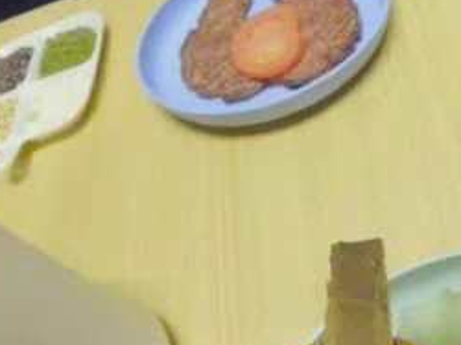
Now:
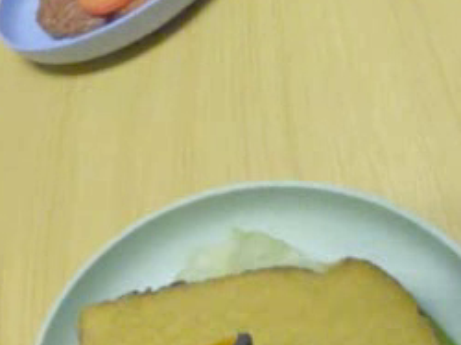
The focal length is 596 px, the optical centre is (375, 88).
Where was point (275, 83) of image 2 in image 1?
[456, 153]
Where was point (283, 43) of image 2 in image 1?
[454, 115]
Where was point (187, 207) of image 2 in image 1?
[420, 270]
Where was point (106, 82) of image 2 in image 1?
[272, 146]
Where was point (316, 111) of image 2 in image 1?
out of view
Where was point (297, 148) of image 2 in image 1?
out of view
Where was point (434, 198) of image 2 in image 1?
out of view
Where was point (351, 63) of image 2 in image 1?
out of view
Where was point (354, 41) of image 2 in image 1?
out of view
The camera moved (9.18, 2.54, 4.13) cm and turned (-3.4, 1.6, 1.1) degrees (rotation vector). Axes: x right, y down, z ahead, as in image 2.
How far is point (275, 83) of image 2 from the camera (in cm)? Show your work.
Same point in image 1: (456, 153)
Lens distortion: too large to triangulate
Depth ~ 31.2 cm
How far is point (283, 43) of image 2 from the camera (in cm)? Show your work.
Same point in image 1: (454, 115)
Lens distortion: too large to triangulate
Depth ~ 33.2 cm
